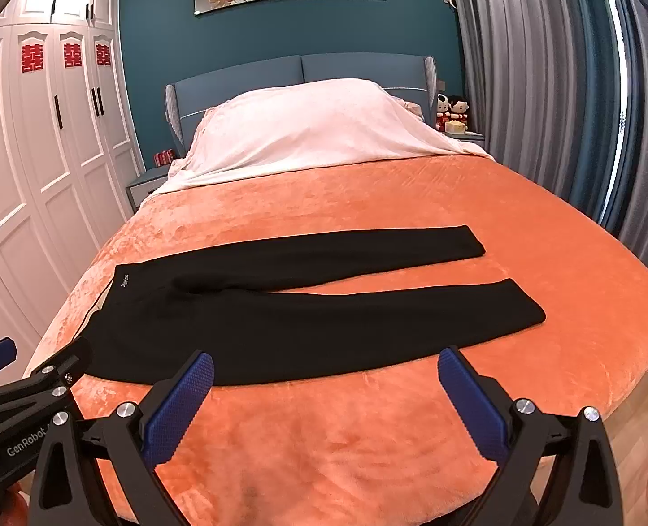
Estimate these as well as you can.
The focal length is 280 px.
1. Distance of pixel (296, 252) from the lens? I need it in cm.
58.2 centimeters
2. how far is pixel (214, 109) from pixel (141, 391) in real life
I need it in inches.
61.6 inches
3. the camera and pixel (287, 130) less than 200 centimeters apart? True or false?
true
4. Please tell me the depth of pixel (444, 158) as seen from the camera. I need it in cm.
116.5 centimeters
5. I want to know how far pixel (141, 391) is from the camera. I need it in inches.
12.6 inches
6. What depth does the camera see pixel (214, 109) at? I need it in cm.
135.9 centimeters
